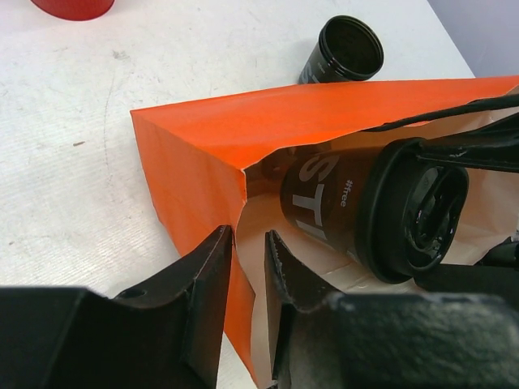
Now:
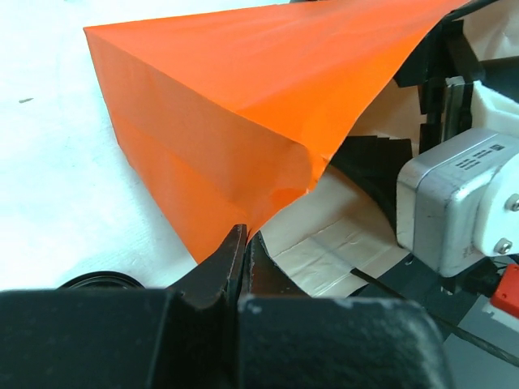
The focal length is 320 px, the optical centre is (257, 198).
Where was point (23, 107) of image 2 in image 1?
[76, 149]
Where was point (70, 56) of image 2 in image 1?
[116, 105]
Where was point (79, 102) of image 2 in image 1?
[121, 145]
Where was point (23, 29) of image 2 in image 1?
[80, 84]
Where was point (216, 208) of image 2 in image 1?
hidden
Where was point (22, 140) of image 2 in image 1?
[73, 178]
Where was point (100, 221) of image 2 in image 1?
[133, 250]
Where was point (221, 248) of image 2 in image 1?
on the gripper
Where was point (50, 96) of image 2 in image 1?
[98, 140]
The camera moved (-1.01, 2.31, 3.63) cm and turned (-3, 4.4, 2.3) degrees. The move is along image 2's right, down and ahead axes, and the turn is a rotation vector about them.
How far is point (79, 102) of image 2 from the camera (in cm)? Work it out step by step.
Same point in image 1: (121, 145)
Lens distortion: small
With the camera's turn undone = (121, 145) rotated by (3, -4.4, -2.3) degrees = (87, 132)
Shift in y = 132 - 102 = 30 px
Pixels from centre = 132 - 198 = -66 px
Depth = (focal length * move down - pixels from centre * move ahead) / shift = (320 * 2.31 - (-66) * 3.63) / 30 = (739.2 - (-239.58)) / 30 = 978.78 / 30 = 32.6 cm
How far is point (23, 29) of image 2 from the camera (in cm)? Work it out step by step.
Same point in image 1: (80, 84)
Lens distortion: small
With the camera's turn undone = (80, 84) rotated by (3, -4.4, -2.3) degrees = (37, 67)
Shift in y = 67 - 29 = 38 px
Pixels from centre = 67 - 198 = -131 px
Depth = (focal length * move down - pixels from centre * move ahead) / shift = (320 * 2.31 - (-131) * 3.63) / 38 = (739.2 - (-475.53)) / 38 = 1214.73 / 38 = 32.0 cm
